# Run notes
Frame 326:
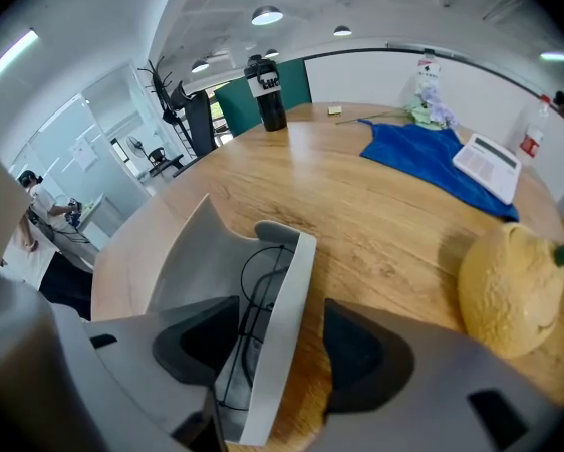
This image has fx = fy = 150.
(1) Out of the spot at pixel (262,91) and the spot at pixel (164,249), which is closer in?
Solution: the spot at pixel (164,249)
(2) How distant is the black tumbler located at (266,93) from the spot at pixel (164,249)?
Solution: ~41.4 centimetres
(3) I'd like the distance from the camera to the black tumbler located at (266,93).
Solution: ~31.2 centimetres
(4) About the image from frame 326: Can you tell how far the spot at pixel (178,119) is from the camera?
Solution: ~126.4 centimetres
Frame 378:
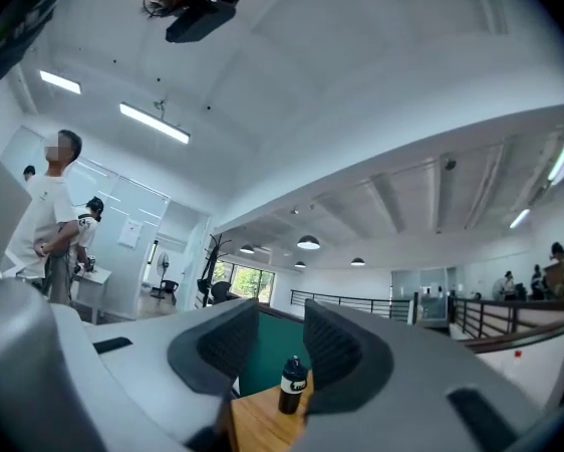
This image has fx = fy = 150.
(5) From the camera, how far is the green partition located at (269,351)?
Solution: ~85.6 centimetres
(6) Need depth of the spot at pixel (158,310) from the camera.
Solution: ~250.9 centimetres
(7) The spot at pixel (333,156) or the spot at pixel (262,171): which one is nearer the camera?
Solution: the spot at pixel (333,156)
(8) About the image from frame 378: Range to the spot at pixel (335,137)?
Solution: ~129.7 centimetres
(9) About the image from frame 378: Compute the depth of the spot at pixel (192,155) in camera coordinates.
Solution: ~263.7 centimetres
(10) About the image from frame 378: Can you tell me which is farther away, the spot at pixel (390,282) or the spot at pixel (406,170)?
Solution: the spot at pixel (390,282)
